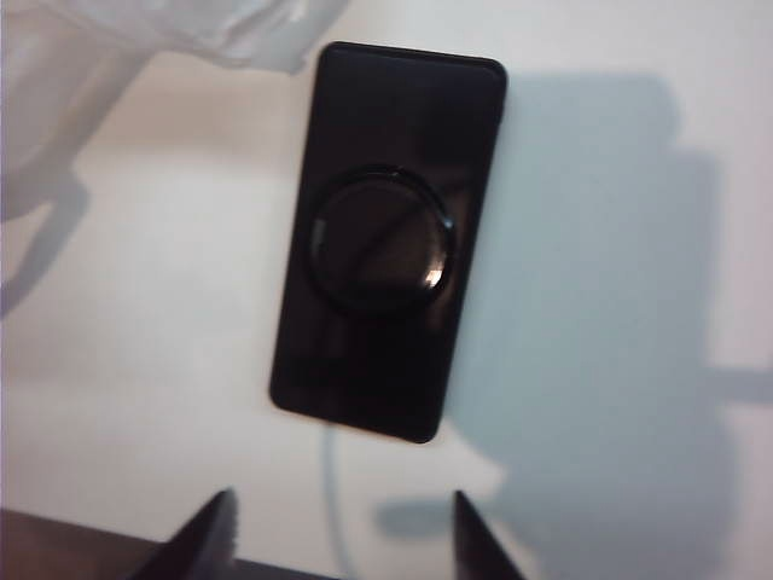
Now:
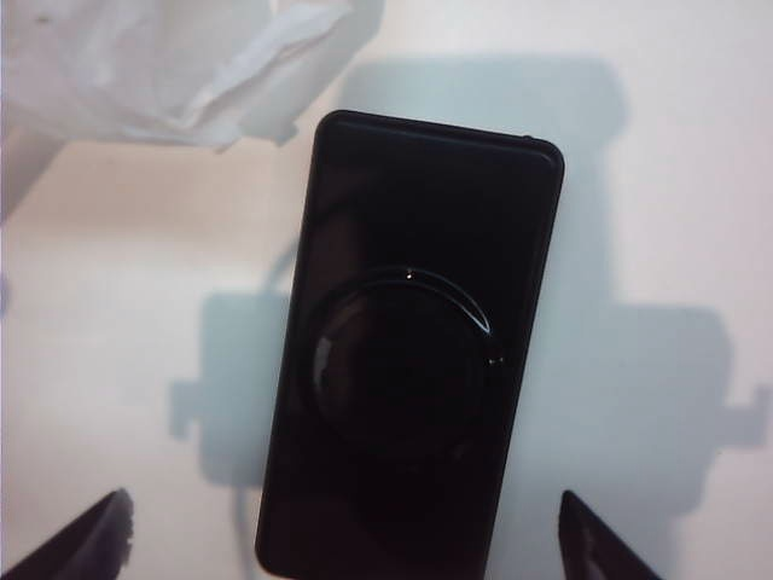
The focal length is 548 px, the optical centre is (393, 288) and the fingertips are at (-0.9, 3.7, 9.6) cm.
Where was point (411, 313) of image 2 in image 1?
[386, 198]
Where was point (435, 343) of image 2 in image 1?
[404, 221]
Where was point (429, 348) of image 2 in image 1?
[399, 225]
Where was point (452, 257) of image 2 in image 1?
[418, 154]
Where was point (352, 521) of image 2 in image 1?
[341, 364]
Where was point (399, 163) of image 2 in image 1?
[378, 81]
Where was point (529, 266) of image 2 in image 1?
[477, 158]
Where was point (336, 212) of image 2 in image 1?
[330, 121]
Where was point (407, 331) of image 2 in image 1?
[383, 212]
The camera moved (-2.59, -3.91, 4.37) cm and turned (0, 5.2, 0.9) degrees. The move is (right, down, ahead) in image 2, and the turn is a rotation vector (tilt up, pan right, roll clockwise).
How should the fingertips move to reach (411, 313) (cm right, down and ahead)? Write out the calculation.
Same point in image 1: (386, 198)
Lens distortion: small
Without the rotation = (386, 198) rotated by (0, -5.2, -0.9) degrees = (335, 198)
Shift in y = 198 - 313 = -115 px
Pixels from centre = 198 - 288 = -90 px
Depth = (focal length * move down - pixels from centre * move ahead) / shift = (548 * (-3.91) - (-90) * 4.37) / (-115) = (-2142.68 - (-393.3)) / (-115) = -1749.38 / (-115) = 15.2 cm
Right of the camera = (x - centre x) * depth / focal length = (411 - 393) * 15.2 / 548 = 0.5 cm
Down from the camera = (y - centre y) * depth / focal length = (313 - 288) * 15.2 / 548 = 0.7 cm
From the fingertips = (right, down, depth) - fingertips = (0.5, 0.7, 15.2) - (-0.9, 3.7, 9.6) = (1.4, -3.0, 5.6) cm
Would the fingertips close on that exact spot? no
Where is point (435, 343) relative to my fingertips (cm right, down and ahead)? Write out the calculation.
Same point in image 1: (404, 221)
Lens distortion: small
Without the rotation = (404, 221) rotated by (0, -5.2, -0.9) degrees = (353, 221)
Shift in y = 221 - 343 = -122 px
Pixels from centre = 221 - 288 = -67 px
Depth = (focal length * move down - pixels from centre * move ahead) / shift = (548 * (-3.91) - (-67) * 4.37) / (-122) = (-2142.68 - (-292.79)) / (-122) = -1849.89 / (-122) = 15.2 cm
Right of the camera = (x - centre x) * depth / focal length = (435 - 393) * 15.2 / 548 = 1.2 cm
Down from the camera = (y - centre y) * depth / focal length = (343 - 288) * 15.2 / 548 = 1.5 cm
From the fingertips = (right, down, depth) - fingertips = (1.2, 1.5, 15.2) - (-0.9, 3.7, 9.6) = (2.1, -2.2, 5.6) cm
Would the fingertips close on that exact spot? no
